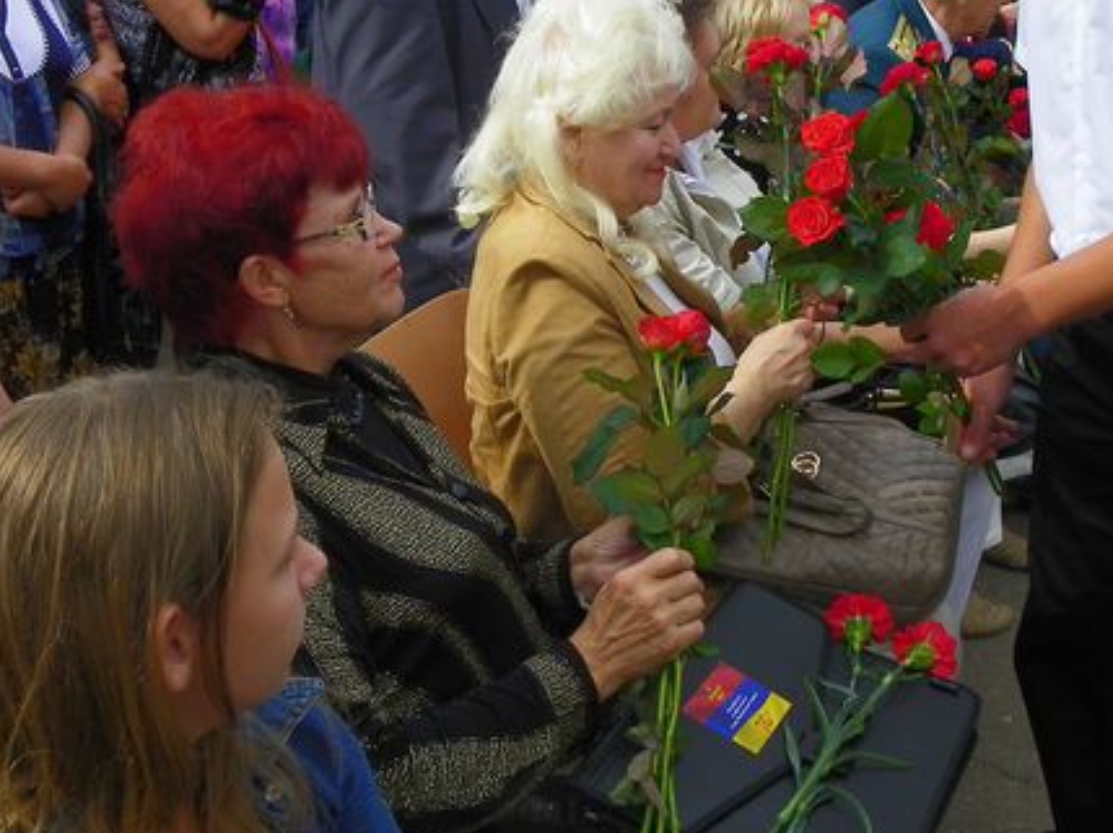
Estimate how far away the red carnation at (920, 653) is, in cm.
211.7
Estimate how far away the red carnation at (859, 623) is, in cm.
215.0
